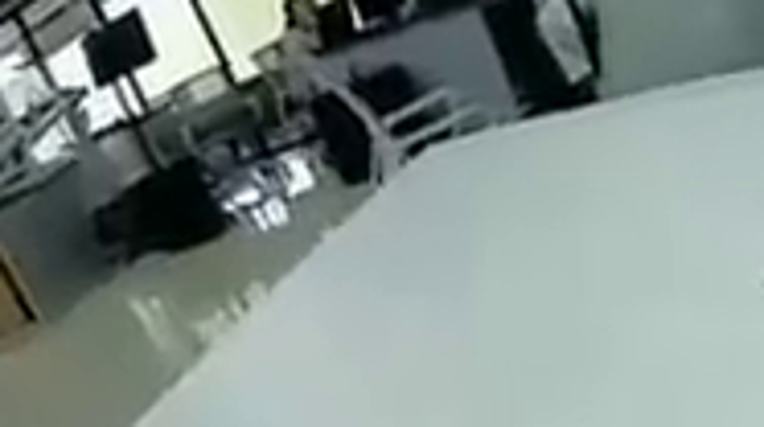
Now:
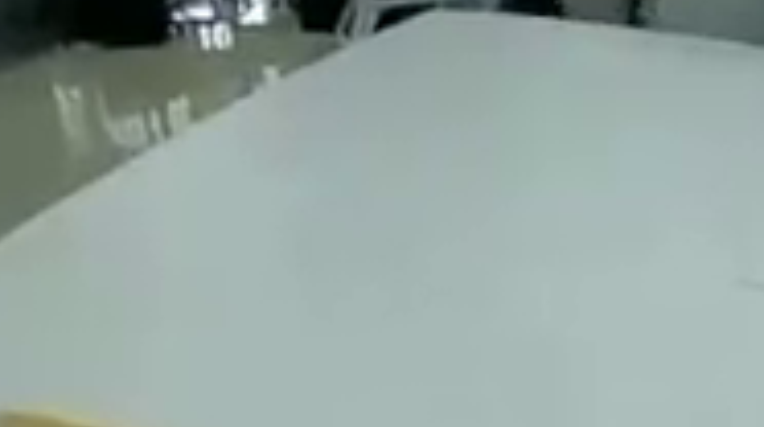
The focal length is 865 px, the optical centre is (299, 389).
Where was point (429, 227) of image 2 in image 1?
[448, 341]
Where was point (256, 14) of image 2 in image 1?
[301, 182]
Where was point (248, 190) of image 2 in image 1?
[302, 354]
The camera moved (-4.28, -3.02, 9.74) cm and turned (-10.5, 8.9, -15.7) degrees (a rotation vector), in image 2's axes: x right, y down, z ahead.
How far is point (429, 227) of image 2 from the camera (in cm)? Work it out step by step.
Same point in image 1: (448, 341)
Lens distortion: small
Corrected for the turn = (448, 341) rotated by (10.5, -8.9, 15.7) degrees = (345, 207)
Parallax in x = 345 - 429 = -84 px
Pixels from centre = 345 - 299 = 46 px
Depth = (focal length * move right - pixels from centre * move ahead) / parallax = (865 * (-4.28) - 46 * 9.74) / (-84) = (-3702.2 - 448.04) / (-84) = -4150.24 / (-84) = 49.4 cm
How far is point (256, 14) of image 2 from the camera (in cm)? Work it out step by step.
Same point in image 1: (301, 182)
Lens distortion: too large to triangulate
Depth by eye ≈ 395.7 cm
